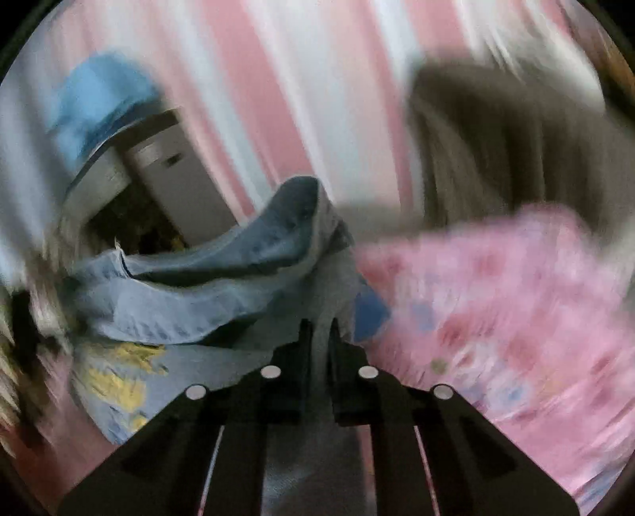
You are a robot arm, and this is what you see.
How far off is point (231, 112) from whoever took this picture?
around 57.4 cm
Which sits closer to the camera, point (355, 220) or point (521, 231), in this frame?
point (521, 231)
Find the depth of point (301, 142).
around 63.9 cm
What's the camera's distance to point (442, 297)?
around 20.3 cm
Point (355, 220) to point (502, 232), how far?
around 50.2 cm
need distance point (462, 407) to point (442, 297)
around 16.5 cm
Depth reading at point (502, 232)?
around 22.3 cm
